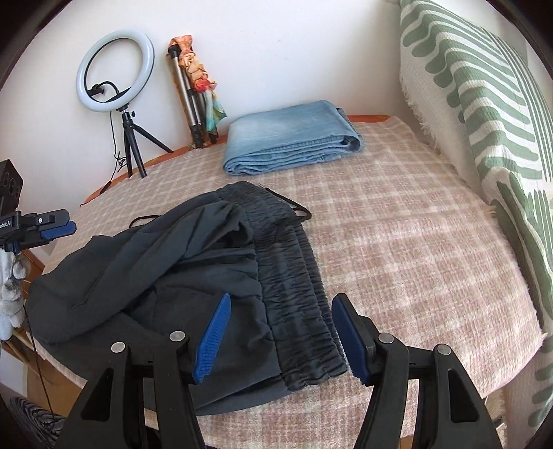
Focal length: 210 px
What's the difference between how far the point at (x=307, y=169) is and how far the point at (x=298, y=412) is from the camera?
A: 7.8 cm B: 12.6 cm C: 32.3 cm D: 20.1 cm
D

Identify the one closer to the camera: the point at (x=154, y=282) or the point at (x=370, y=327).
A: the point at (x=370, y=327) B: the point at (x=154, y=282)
A

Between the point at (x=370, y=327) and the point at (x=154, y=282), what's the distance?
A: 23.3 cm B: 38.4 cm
A

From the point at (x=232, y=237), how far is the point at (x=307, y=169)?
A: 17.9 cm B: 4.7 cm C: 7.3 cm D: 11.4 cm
A

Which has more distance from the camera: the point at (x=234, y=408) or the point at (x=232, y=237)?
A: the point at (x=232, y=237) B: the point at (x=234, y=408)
A

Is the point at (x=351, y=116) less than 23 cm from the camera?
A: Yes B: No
B

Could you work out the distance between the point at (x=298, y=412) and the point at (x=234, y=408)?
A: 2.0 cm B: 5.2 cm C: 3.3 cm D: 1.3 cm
B

